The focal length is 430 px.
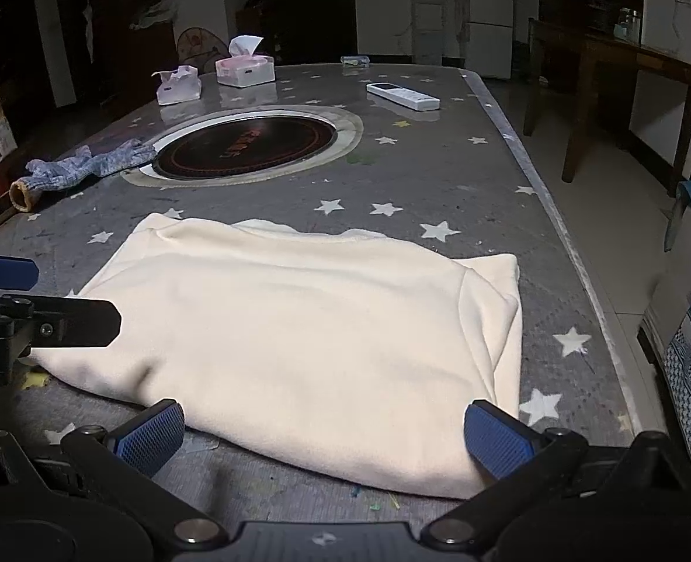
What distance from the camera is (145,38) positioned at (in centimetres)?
326.9

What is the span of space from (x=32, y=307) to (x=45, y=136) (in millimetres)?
4513

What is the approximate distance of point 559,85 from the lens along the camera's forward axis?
3.586m

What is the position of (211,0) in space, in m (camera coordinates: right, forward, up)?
(-1.253, 3.439, 2.745)

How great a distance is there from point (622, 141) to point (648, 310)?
2122 millimetres

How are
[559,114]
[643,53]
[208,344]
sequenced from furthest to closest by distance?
[559,114] > [643,53] > [208,344]

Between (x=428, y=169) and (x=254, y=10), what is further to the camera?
(x=254, y=10)

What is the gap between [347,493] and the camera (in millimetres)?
166

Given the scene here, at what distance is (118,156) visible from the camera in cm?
49.8

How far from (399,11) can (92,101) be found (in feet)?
11.346

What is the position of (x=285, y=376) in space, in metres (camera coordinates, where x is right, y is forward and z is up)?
(-0.027, 0.190, -0.043)

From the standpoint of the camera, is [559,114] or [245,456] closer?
[245,456]

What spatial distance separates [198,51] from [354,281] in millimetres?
4372

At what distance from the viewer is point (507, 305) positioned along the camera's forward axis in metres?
0.229

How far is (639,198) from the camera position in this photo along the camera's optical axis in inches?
75.74

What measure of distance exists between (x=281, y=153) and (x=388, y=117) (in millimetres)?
184

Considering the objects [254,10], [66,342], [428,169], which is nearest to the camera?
[66,342]

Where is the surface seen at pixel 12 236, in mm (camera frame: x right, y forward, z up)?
(-360, 368, 53)

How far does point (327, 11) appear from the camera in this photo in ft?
13.798

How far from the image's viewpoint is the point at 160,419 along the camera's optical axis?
0.109 meters

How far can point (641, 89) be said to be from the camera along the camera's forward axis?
7.153 ft

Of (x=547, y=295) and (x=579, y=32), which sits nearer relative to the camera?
(x=547, y=295)

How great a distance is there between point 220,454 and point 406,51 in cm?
504.5
